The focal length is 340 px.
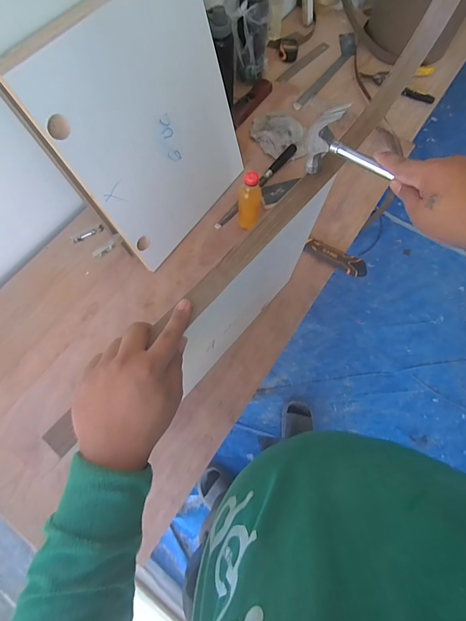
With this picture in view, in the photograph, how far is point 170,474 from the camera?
27.10 inches

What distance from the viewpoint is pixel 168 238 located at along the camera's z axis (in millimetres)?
801

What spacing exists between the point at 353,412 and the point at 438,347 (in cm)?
44.8

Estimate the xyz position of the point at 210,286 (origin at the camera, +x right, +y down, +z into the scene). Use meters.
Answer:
(-0.025, -0.028, 0.391)

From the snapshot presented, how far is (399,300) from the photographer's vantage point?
145.1 cm

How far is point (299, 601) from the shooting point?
0.205 m

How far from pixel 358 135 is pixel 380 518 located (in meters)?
0.450

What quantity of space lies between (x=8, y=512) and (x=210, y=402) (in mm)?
416

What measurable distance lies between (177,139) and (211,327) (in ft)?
1.306

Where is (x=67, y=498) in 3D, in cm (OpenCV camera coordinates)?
(-13.5, 15.4, 29.4)

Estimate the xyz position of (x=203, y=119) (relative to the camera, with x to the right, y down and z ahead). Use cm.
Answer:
(-6.3, -40.8, 70.5)

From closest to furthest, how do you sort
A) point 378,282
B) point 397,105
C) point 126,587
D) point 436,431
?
point 126,587 < point 397,105 < point 436,431 < point 378,282

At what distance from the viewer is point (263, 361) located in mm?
763

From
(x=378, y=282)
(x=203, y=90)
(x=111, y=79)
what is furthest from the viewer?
(x=378, y=282)

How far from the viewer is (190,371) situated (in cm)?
73.4

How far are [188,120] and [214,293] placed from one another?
0.474m

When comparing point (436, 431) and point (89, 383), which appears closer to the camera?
point (89, 383)

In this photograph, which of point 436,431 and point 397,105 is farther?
point 436,431

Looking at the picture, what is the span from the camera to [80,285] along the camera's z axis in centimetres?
81.1

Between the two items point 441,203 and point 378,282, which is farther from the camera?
point 378,282

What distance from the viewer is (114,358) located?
1.079 feet

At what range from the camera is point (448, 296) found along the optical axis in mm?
1451

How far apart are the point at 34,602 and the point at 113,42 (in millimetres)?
682
